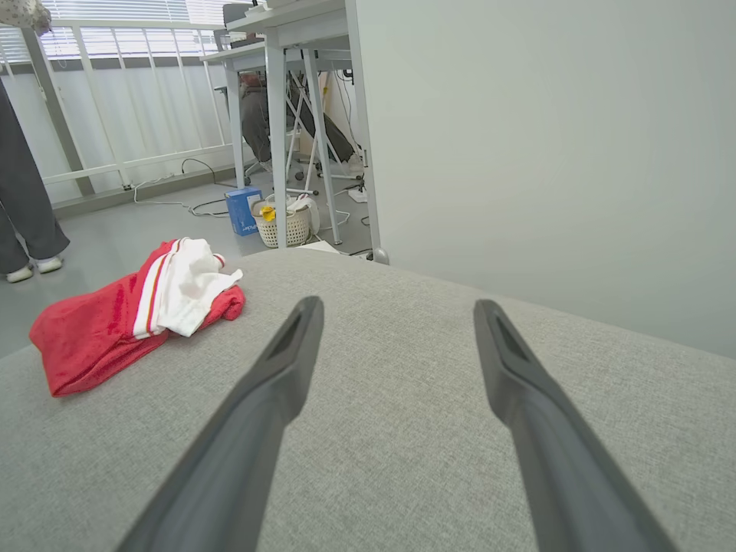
nearer to lens (pixel x=533, y=146 / pixel x=63, y=59): pixel x=533, y=146
foreground pick, pixel x=399, y=507 vs pixel x=615, y=284: pixel x=399, y=507
camera depth of pixel x=359, y=519: 6.9 in
depth to pixel x=560, y=105: 17.0 in
line length pixel x=615, y=284 to pixel x=399, y=507: 16.8 in
camera range to pixel x=445, y=532: 6.5 in
